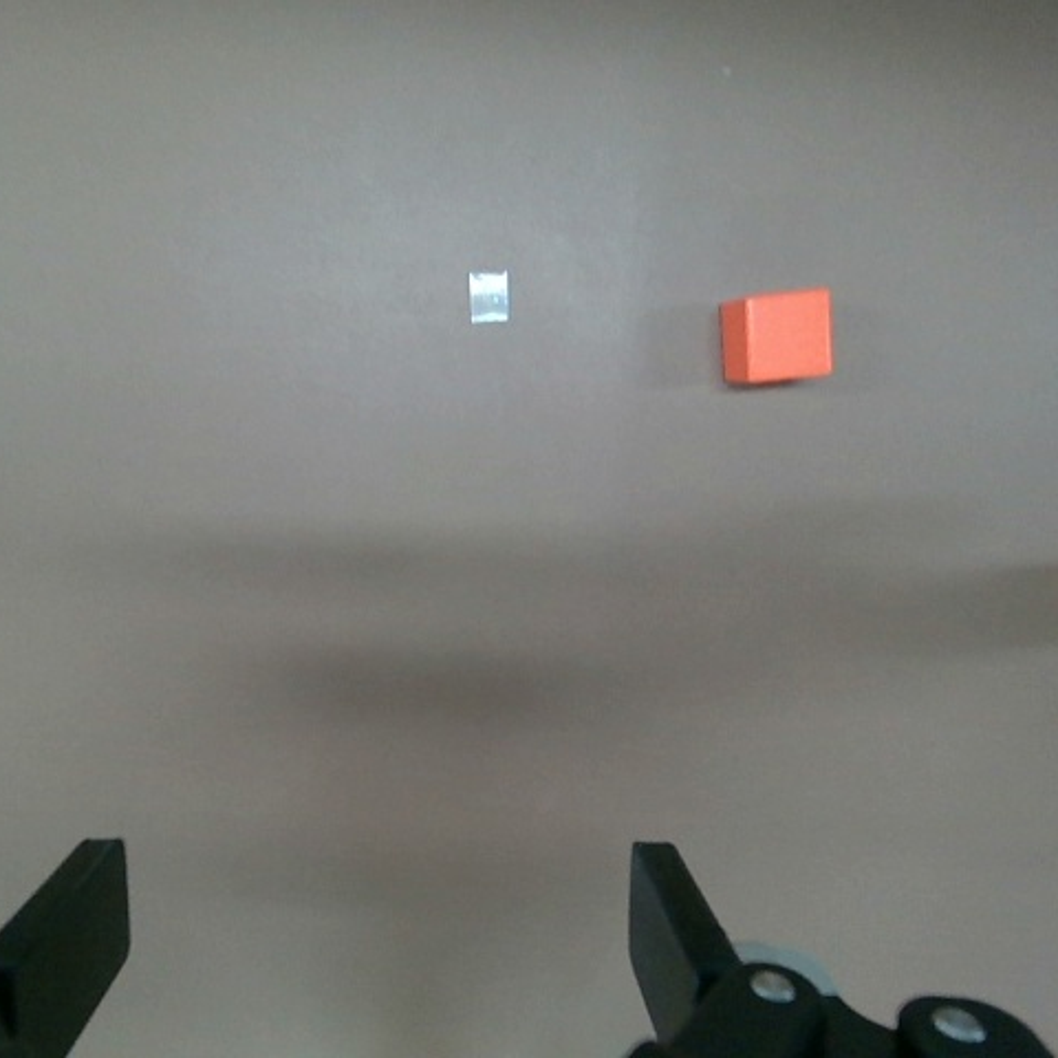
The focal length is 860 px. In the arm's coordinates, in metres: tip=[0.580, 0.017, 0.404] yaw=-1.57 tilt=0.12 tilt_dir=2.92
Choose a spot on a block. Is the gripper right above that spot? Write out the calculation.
Block: at (772, 331)
Going straight down, the gripper lands at: (435, 508)
Gap right in the picture ≈ 0.200 m
Gap up in the picture ≈ 0.110 m
Picture right, in the arm's axes = (cos(yaw), sin(yaw)) = (cos(-1.57), sin(-1.57)) = (0.001, -1.000)
Picture up, in the arm's axes = (-sin(yaw), cos(yaw)) = (1.000, 0.001)
Move = gap right · picture right + gap up · picture up = 0.200 · (0.001, -1.000) + 0.110 · (1.000, 0.001) = (0.110, -0.200) m
Goal = tip + move = (0.580, 0.017) + (0.110, -0.200) = (0.690, -0.183) m
Distance to move = √(0.110² + (-0.200)²) = 0.228 m
Lined up (within 0.02 m)? 0.228 ≥ 0.02, so no
